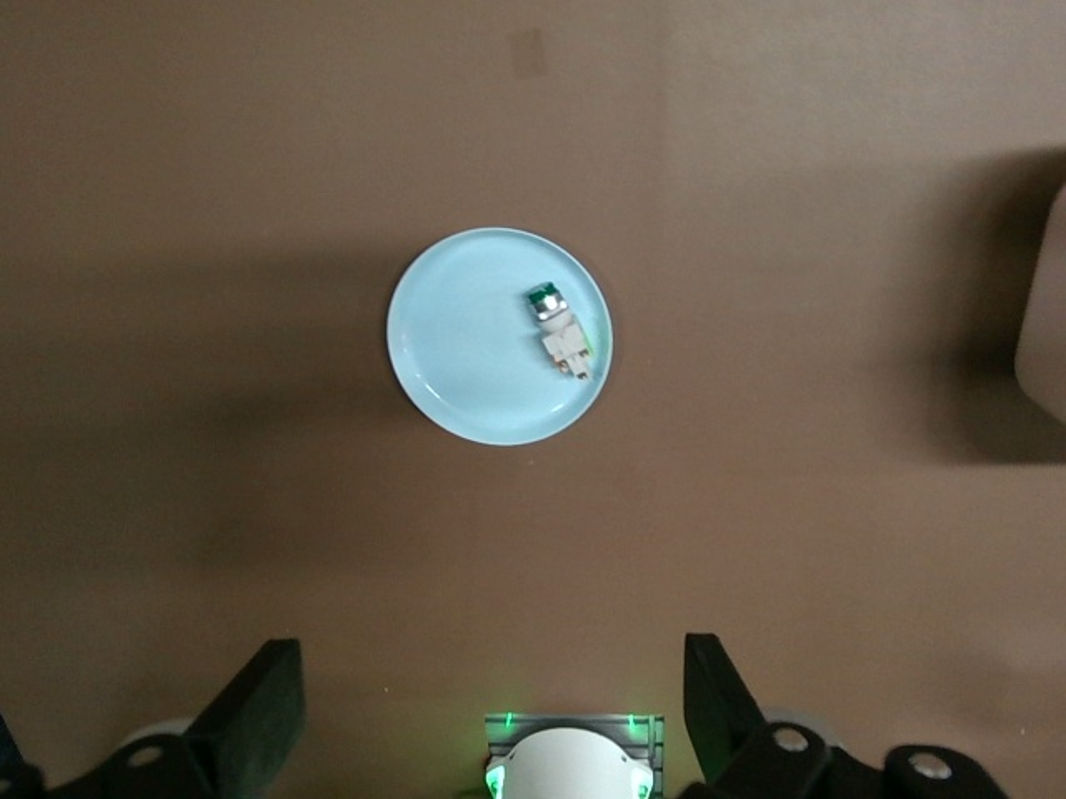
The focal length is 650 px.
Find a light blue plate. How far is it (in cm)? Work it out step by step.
Location: (472, 362)
Endpoints: (389, 325), (609, 347)
Size in pixels = sqrt((609 - 389)^2 + (347 - 325)^2) = 221 px
Actual size: about 18.2 cm
Distance from the camera = focal length * actual size / size in pixels = 650 * 18.2 / 221 = 53.5 cm
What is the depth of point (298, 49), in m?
0.47
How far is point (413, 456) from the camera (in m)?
0.59
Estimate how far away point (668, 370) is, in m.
0.54
